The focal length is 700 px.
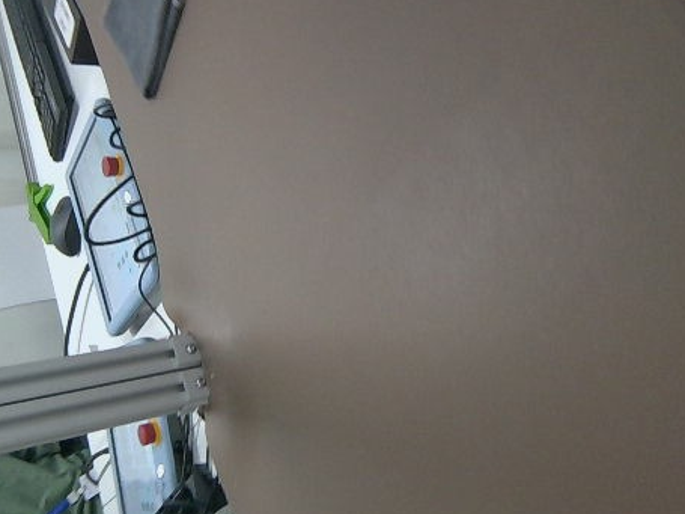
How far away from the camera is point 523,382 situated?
1.210 ft

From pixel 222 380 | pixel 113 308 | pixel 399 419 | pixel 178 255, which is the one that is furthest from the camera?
pixel 113 308

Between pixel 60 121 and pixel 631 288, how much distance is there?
108.2 cm

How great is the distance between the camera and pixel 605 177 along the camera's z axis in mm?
318

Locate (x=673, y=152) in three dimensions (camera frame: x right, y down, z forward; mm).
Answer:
(138, -43, 292)

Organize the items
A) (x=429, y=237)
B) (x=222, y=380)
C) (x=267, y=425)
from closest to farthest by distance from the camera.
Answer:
(x=429, y=237) < (x=267, y=425) < (x=222, y=380)

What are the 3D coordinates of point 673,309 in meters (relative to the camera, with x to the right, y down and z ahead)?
(0.140, 0.022, 0.300)

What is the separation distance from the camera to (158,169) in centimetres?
69.9

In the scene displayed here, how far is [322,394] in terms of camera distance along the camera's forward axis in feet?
1.678

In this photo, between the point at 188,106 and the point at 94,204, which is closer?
the point at 188,106

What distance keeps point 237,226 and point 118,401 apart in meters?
0.181

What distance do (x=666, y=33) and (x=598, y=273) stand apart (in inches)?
4.26

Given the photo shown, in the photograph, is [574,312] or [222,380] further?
[222,380]

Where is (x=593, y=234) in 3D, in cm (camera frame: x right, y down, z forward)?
(11.6, -1.1, 32.6)

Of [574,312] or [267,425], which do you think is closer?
[574,312]

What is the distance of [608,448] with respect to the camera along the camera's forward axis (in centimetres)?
33.3

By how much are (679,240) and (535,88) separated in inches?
3.96

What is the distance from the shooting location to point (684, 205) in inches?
11.48

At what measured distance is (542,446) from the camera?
363 mm

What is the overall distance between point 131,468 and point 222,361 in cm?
51.7

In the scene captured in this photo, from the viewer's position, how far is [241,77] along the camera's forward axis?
55.7 cm

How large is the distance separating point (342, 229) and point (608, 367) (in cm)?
20.3

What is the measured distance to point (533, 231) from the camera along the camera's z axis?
35.2 centimetres
